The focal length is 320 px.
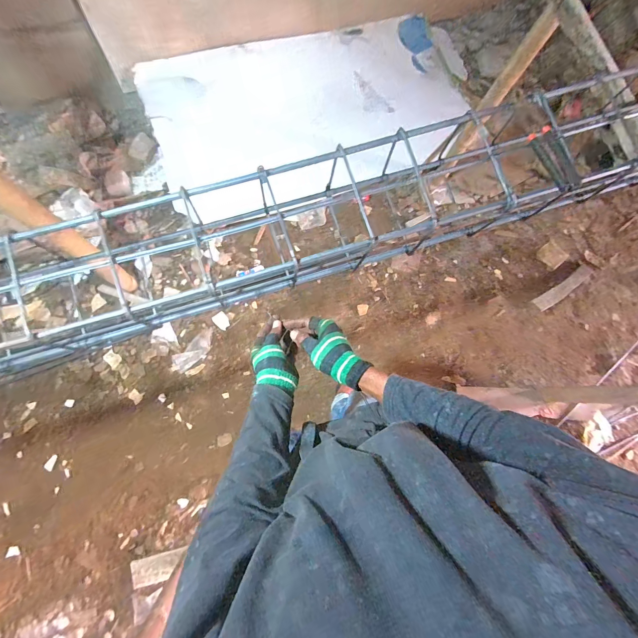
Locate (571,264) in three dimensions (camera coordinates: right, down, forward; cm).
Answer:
(125.8, -27.0, 158.0)

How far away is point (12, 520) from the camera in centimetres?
125.6

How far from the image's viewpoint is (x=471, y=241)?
1.530 m

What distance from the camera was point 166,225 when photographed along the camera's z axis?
1617 millimetres

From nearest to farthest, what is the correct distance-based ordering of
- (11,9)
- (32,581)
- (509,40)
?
(32,581) < (11,9) < (509,40)

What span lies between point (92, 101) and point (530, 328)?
7.945 ft

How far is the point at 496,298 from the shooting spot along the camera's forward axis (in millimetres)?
1491

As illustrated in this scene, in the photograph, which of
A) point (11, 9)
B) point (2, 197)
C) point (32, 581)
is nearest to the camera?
point (2, 197)

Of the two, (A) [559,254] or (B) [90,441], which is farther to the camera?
(A) [559,254]

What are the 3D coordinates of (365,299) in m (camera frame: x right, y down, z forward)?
(0.218, -0.090, 1.481)

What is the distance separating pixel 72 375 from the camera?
1.386m

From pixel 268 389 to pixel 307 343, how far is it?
0.113 meters

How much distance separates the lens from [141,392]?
1.383 meters

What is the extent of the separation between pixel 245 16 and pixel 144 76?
1.917ft

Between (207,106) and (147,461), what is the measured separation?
180.4 centimetres

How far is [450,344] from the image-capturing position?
1.393 m

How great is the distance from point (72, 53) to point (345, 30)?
1.391 meters

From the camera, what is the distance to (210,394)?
137.3 centimetres

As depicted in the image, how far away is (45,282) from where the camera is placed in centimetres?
145.6

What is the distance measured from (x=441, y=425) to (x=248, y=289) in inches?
46.97

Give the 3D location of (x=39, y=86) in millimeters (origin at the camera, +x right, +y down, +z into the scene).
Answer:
(-1396, -1160, 1581)

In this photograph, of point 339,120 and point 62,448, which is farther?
point 339,120

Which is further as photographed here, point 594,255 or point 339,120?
point 339,120
